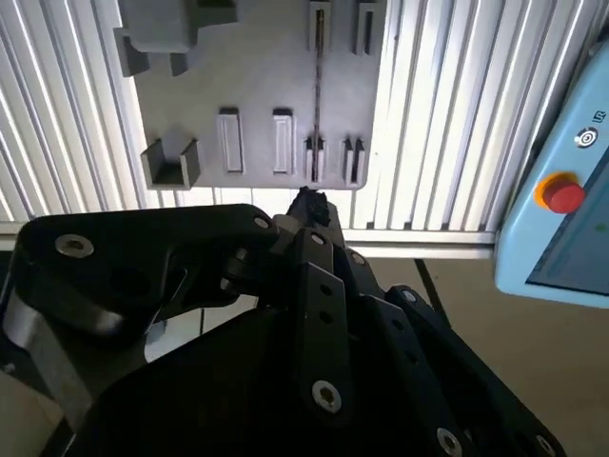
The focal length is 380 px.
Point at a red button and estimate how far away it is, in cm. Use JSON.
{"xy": [563, 194], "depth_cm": 32.0}
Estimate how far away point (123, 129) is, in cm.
34.5
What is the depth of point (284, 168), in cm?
34.9
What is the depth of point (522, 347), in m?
1.335
